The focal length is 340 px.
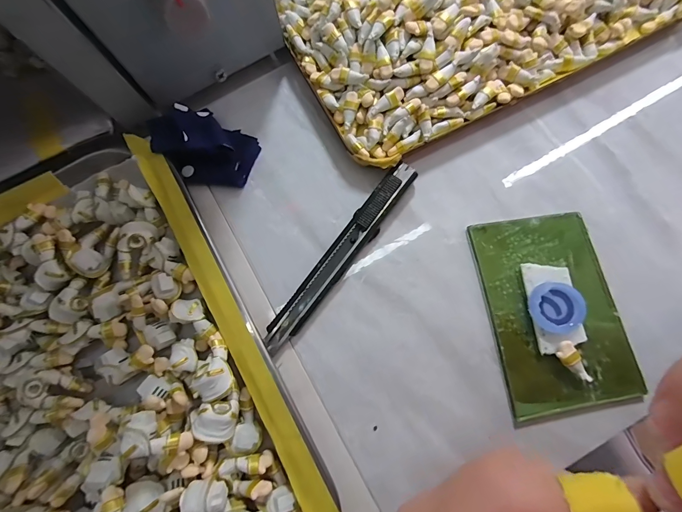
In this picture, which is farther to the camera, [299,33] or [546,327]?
[299,33]

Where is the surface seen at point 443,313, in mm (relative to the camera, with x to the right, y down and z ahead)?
(58, 32, 190)

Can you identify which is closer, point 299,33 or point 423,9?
point 423,9

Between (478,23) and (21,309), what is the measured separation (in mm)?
300

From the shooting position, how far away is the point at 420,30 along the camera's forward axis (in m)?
0.189

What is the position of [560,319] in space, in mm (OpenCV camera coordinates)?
(116, 33, 178)

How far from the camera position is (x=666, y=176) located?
19.9cm

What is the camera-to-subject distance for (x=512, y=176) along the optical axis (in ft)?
0.666

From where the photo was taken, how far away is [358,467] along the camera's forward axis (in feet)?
0.580

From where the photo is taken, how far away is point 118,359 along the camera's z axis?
6.86 inches

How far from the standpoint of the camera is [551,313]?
179mm

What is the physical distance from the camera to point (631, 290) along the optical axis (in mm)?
185

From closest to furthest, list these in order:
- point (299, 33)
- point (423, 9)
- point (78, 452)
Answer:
point (78, 452) → point (423, 9) → point (299, 33)

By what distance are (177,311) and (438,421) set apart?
149 mm

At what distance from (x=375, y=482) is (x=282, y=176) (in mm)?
179

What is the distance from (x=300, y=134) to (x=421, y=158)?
0.254 feet

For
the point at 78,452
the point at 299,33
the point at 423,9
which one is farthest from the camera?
the point at 299,33

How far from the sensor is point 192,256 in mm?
182

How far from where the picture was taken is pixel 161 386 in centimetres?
17.5

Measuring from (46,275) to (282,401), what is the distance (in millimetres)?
143

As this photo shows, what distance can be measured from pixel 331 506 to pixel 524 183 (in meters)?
0.201

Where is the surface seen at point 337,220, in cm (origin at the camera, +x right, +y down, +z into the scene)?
(-0.2, -2.1, 20.3)
